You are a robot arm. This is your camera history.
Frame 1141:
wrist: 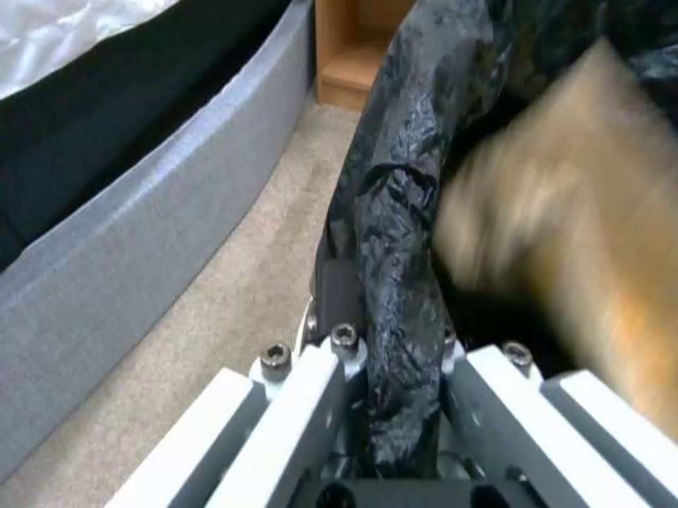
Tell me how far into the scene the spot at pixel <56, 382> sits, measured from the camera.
438 mm
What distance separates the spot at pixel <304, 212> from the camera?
716 mm
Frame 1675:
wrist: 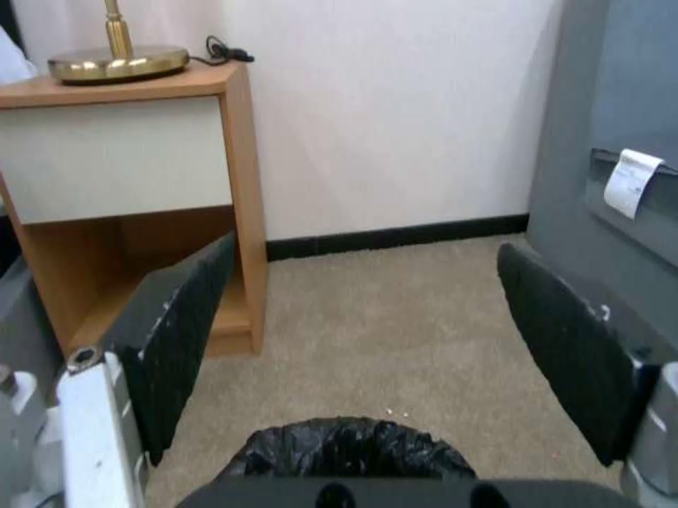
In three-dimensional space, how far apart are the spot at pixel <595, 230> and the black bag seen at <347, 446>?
788 mm
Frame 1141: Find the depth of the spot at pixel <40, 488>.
423 mm
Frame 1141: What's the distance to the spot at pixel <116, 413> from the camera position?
479 mm
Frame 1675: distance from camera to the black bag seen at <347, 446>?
293 mm
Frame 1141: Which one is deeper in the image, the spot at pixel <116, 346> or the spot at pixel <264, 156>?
The spot at pixel <264, 156>
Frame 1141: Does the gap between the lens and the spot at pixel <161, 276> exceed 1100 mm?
No
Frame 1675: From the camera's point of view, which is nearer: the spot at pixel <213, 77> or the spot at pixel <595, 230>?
The spot at pixel <213, 77>
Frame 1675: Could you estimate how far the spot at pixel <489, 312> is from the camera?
846 mm
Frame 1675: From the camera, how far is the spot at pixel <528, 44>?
916 mm
